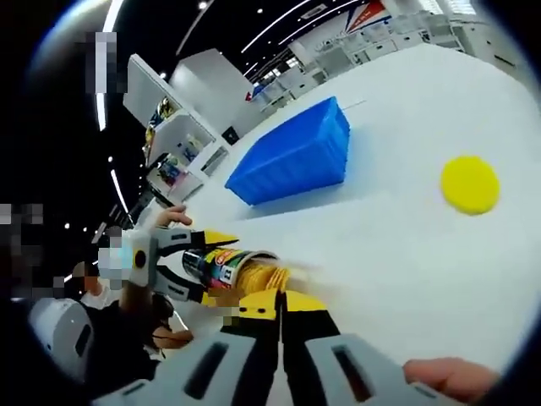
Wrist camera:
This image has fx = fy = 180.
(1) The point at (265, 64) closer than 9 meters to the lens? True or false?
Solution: true
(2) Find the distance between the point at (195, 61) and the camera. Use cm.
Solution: 217.7
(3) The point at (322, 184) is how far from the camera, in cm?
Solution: 25.2
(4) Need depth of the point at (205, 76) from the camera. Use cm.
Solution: 230.0
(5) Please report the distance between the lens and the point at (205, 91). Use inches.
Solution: 93.5
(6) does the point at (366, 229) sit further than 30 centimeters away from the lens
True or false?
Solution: false
